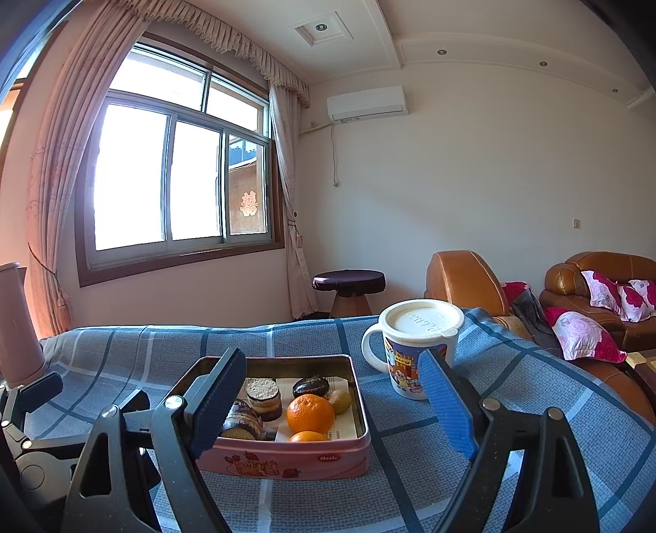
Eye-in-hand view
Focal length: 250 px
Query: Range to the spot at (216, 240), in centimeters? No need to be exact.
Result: 172
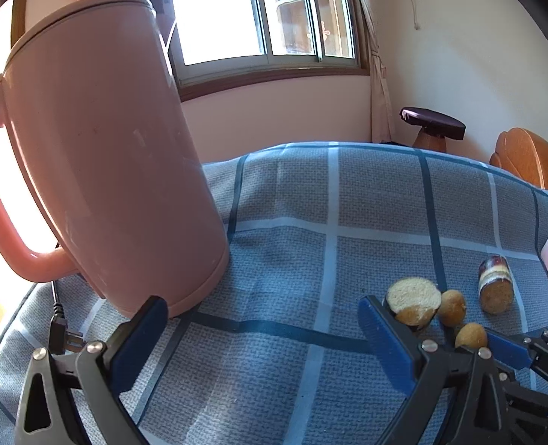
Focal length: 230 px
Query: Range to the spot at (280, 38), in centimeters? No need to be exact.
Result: 107
